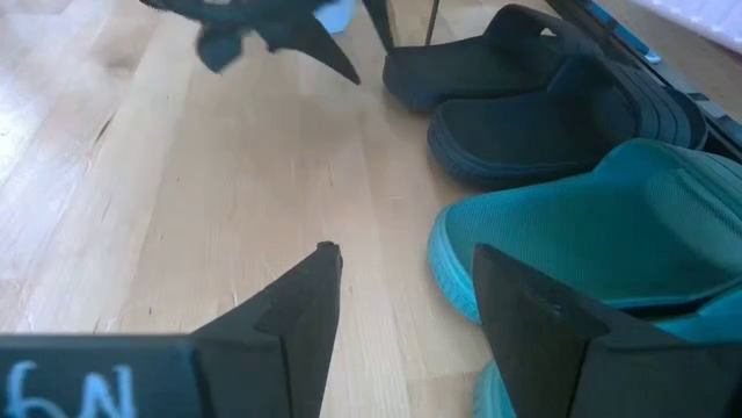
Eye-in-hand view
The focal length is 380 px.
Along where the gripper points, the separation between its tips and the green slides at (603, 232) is 4.3 in.
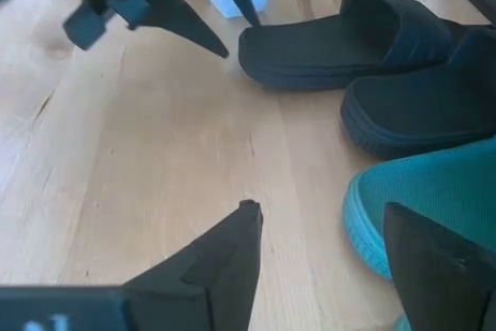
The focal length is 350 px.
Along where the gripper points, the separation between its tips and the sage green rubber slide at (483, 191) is 4.3 in.
